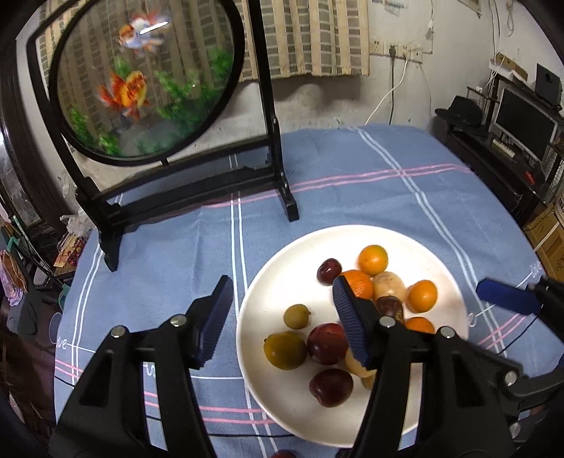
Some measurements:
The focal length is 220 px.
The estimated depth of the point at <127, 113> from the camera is 21.2 cm.
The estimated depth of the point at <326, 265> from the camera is 23.6 cm.
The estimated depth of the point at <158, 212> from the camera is 33.7 cm.
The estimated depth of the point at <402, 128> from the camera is 48.2 cm.
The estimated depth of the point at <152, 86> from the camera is 20.2 cm.
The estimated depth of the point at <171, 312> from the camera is 23.8 cm.
